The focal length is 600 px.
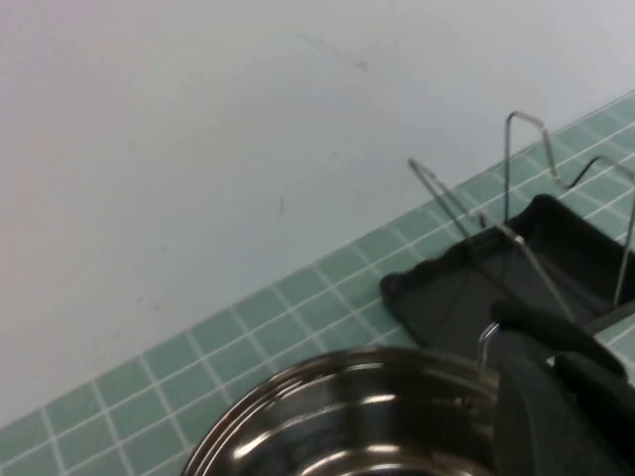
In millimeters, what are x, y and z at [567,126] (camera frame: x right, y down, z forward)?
(319, -151, 762)

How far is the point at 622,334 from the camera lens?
0.52 meters

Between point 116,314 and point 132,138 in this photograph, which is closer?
point 132,138

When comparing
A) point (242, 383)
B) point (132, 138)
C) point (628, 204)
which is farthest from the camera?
point (628, 204)

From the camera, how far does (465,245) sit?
24.00 inches

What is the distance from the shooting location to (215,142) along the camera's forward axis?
0.50 m

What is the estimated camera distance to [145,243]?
51.5cm

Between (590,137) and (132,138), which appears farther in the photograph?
(590,137)

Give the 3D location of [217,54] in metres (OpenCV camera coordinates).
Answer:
(-0.074, -0.147, 0.461)

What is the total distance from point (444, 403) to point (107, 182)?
0.980 ft

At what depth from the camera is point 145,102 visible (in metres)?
0.46

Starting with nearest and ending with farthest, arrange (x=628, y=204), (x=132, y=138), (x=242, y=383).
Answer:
(x=132, y=138) → (x=242, y=383) → (x=628, y=204)

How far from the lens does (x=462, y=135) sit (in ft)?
2.14

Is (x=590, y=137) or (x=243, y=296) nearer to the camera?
(x=243, y=296)

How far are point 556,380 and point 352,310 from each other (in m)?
0.49

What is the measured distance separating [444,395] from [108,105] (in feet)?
1.03

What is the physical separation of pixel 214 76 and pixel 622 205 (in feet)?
1.49

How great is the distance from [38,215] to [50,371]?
0.16m

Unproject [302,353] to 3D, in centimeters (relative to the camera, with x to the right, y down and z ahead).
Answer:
(-1.1, 10.0, 55.3)

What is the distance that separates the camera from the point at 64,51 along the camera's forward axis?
0.42 metres

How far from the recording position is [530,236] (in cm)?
61.8

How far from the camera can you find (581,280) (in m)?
0.57

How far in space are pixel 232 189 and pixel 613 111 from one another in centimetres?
53.4
